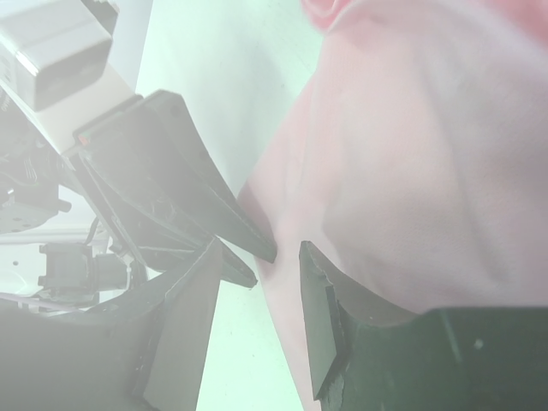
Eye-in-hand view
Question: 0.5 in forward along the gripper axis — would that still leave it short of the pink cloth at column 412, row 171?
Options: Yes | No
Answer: Yes

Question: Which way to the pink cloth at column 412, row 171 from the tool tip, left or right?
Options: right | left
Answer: right

